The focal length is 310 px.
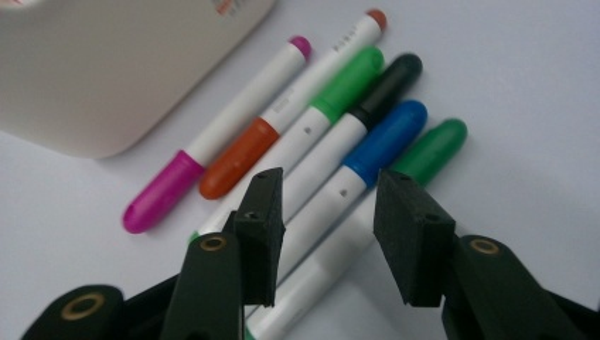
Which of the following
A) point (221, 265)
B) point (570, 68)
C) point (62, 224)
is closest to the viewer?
point (221, 265)

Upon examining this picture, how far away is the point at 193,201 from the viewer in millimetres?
162

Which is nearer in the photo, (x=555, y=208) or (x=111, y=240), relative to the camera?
(x=555, y=208)

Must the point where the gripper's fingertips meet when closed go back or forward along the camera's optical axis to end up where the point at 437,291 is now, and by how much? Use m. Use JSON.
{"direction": "back", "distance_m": 0.040}

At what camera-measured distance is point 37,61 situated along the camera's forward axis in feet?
0.36

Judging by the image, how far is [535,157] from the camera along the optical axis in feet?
0.46

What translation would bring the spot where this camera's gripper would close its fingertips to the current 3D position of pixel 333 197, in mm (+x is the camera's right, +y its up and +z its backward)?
(6, -6, -25)

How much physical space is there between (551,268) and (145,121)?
0.20m

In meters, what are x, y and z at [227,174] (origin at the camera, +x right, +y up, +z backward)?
(-0.035, -0.002, -0.150)

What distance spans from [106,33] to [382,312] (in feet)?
0.53

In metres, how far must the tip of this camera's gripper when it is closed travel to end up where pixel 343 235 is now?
0.03

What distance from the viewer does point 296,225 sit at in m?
0.14

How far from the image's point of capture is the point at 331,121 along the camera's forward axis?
15.1 centimetres

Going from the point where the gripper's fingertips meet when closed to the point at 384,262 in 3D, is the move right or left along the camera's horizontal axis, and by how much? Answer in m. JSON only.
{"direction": "right", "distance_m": 0.029}

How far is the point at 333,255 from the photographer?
0.13 metres

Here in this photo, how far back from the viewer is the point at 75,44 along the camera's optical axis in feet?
0.38

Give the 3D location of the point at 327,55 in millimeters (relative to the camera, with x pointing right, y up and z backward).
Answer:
(15, 61, -163)

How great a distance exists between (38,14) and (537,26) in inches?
8.72

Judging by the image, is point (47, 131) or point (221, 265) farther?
point (47, 131)

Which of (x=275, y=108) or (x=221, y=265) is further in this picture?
(x=275, y=108)

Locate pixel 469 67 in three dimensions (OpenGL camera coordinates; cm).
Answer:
(8.9, 5.4, -16.0)

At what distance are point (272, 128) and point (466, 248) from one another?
108 mm

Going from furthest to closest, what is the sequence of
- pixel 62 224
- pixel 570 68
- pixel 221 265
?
pixel 62 224
pixel 570 68
pixel 221 265

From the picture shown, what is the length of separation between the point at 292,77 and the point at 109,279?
14.3 centimetres

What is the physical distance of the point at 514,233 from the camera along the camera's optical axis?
131 mm

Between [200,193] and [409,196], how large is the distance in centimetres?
10.6

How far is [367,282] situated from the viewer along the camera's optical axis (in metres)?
0.14
